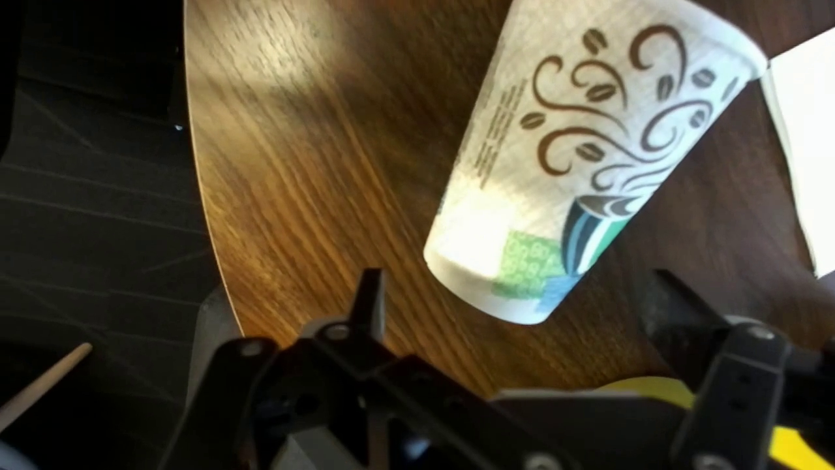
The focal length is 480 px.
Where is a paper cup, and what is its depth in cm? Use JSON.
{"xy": [618, 74], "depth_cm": 13.7}
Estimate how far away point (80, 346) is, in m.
1.452
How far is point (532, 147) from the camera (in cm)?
15.1
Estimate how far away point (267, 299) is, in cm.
23.6
